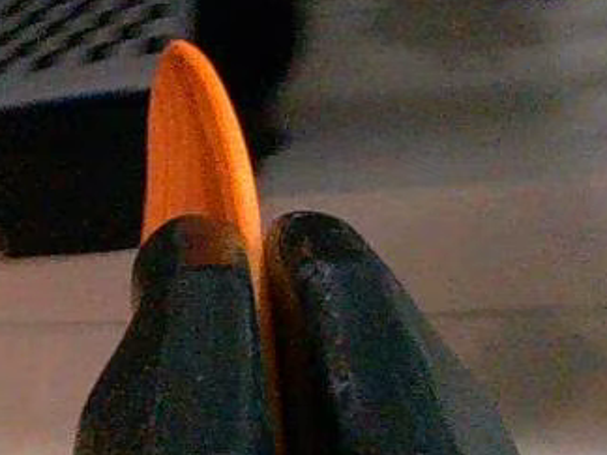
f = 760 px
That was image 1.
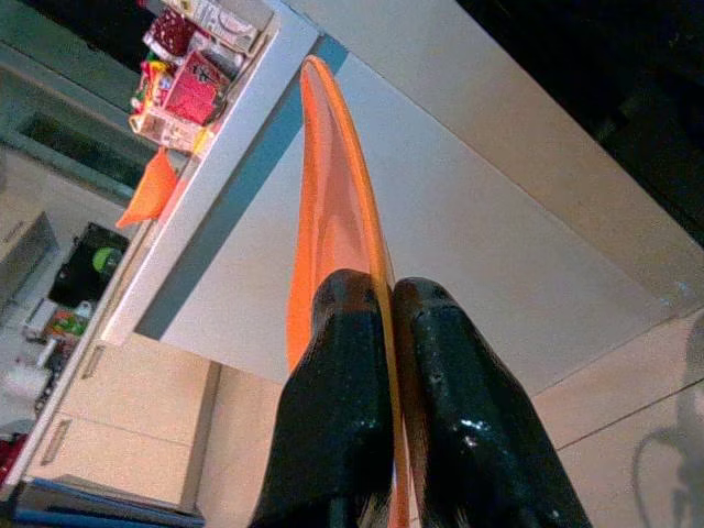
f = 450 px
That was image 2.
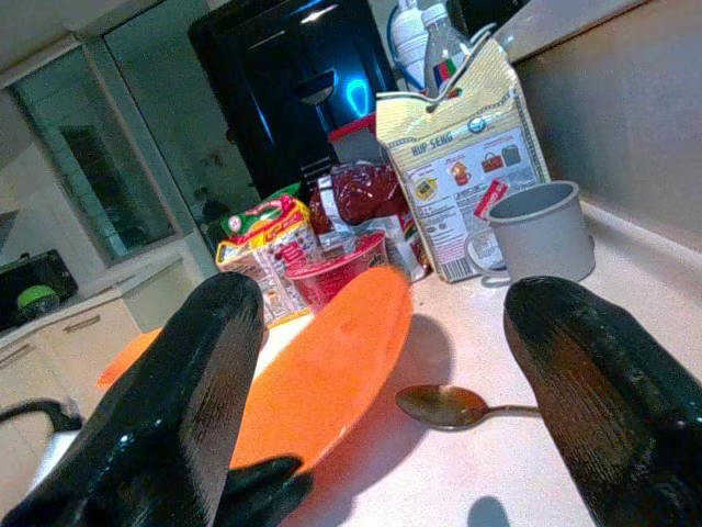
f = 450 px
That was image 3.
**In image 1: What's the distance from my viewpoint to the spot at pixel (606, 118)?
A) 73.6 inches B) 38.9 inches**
B

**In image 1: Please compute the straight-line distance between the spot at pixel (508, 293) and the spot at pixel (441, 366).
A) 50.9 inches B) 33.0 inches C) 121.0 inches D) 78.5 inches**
B

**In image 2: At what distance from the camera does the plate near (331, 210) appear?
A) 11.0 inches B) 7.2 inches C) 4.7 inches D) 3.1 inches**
B

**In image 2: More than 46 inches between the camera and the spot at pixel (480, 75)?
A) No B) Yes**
A

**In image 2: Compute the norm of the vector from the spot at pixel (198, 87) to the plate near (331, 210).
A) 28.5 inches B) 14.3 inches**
A

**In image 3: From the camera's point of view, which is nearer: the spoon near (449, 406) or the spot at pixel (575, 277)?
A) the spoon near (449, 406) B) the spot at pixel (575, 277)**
A

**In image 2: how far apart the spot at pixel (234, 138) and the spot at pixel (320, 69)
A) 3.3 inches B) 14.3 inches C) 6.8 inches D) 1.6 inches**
B

